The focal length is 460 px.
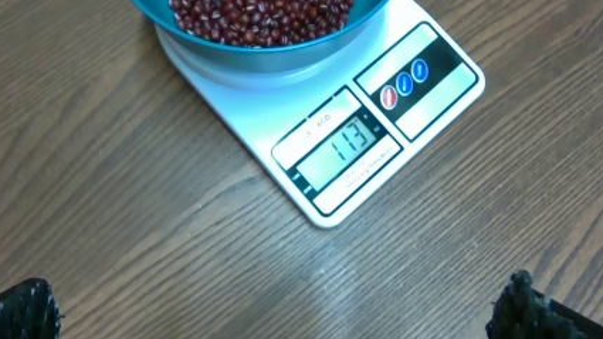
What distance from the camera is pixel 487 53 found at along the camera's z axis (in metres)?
0.327

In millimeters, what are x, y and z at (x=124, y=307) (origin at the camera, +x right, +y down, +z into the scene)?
(-108, 83, 280)

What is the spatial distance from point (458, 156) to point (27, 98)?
0.976 ft

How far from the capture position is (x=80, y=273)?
28.3cm

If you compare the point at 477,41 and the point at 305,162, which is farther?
the point at 477,41

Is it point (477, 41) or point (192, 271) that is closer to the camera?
point (192, 271)

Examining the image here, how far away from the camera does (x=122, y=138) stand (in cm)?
30.5

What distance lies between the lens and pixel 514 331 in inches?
3.69

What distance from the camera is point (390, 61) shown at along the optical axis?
0.300 metres

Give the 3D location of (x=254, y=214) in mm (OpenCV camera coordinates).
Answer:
(-30, 29, 295)

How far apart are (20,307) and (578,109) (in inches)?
13.52

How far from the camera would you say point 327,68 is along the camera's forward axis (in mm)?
295

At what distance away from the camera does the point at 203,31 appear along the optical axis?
0.267m

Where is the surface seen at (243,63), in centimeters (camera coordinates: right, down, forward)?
(-3.0, -5.4, 23.0)

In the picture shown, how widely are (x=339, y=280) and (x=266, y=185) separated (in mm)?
75

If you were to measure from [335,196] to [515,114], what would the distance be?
140 mm

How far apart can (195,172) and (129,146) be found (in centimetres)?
4.8

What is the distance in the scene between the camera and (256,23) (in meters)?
0.268

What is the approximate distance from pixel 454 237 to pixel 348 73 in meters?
0.124

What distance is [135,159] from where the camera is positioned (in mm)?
302
